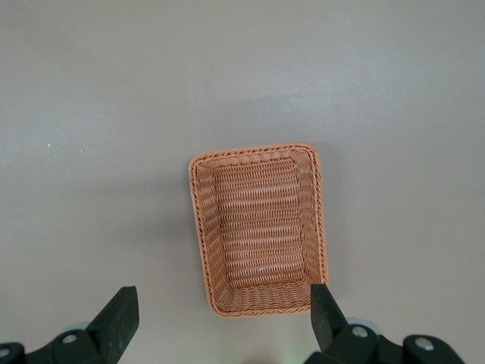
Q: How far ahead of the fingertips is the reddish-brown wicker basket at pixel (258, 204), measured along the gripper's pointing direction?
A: 44.4 centimeters
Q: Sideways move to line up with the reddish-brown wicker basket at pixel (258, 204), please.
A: Right: 4.5 centimeters
